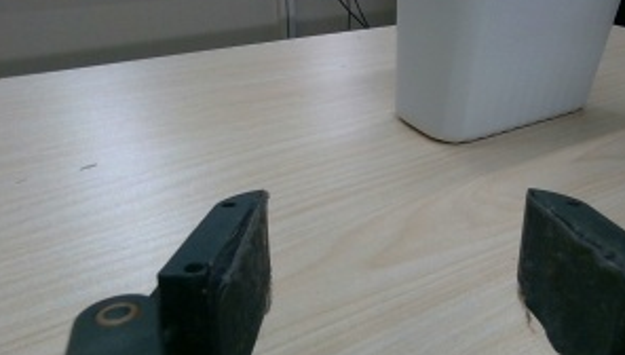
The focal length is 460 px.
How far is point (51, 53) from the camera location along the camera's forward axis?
1.332 meters

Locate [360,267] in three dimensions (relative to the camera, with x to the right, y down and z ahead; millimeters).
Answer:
(20, 38, 191)

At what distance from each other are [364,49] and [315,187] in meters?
0.265

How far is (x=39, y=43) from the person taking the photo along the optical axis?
1.307 meters

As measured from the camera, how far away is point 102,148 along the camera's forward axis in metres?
0.290

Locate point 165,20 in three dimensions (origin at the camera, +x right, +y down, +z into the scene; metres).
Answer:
(-0.432, -0.469, 1.425)

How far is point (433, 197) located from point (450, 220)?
21 mm

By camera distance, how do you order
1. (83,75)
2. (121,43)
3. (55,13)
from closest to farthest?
(83,75)
(55,13)
(121,43)

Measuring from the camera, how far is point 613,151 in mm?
271

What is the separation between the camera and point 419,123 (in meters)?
0.290

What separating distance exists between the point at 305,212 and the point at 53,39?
134.8 cm

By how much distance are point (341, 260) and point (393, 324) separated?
0.130ft

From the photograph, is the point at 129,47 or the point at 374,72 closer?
the point at 374,72

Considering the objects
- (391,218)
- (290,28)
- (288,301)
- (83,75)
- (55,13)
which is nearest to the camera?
(288,301)

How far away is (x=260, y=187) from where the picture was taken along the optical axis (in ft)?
0.813

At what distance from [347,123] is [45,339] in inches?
8.28

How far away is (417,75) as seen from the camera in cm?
27.8

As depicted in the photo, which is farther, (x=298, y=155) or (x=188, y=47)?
(x=188, y=47)

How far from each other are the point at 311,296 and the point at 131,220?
0.329 feet

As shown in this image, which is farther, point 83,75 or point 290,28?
point 290,28

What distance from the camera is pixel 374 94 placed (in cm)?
36.1

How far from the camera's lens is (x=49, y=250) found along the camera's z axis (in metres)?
0.210

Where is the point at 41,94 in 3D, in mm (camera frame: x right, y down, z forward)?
(-204, -63, 370)
